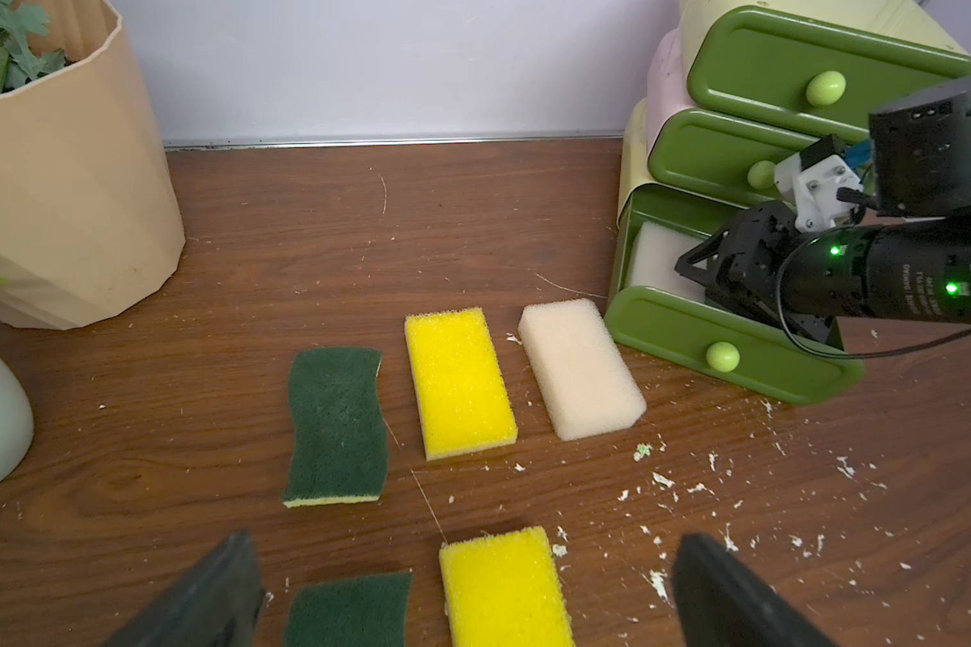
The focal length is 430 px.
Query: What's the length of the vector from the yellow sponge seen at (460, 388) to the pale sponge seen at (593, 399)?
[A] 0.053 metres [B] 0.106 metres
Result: [B]
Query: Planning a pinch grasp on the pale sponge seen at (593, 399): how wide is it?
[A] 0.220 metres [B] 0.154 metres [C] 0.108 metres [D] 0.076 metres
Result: [D]
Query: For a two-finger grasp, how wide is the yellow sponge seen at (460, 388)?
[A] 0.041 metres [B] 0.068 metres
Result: [B]
